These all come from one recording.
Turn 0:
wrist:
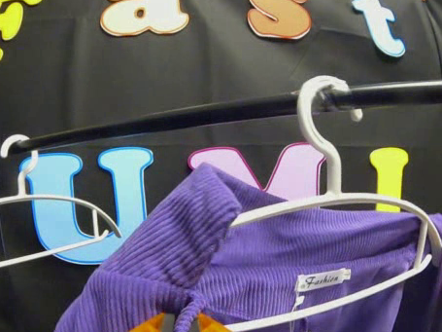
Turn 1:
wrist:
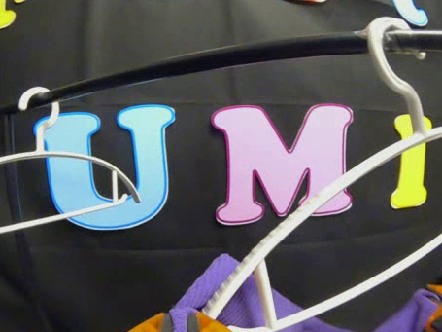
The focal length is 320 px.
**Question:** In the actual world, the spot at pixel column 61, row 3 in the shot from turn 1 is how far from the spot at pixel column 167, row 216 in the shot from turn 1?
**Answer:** 26.1 in

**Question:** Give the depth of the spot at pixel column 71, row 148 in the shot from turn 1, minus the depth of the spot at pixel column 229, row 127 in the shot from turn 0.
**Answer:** -4.0 in

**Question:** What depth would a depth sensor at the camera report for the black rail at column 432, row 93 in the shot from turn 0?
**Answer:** 7.0 in

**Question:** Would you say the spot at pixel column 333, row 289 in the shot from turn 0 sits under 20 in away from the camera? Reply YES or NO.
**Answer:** YES

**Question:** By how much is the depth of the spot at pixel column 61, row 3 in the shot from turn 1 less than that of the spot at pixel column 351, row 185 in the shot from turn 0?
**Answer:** 7.9 in

